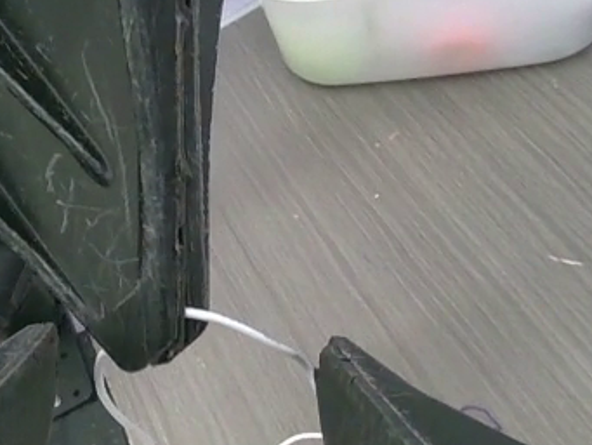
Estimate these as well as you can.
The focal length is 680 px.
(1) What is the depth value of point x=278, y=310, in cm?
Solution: Around 57.8 cm.
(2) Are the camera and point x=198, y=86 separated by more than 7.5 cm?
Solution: Yes.
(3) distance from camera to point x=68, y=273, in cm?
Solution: Around 12.3 cm.
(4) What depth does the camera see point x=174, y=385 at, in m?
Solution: Around 0.559 m.
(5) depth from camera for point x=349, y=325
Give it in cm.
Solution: Around 56.1 cm.
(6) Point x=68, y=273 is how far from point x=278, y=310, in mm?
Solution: Around 461 mm.
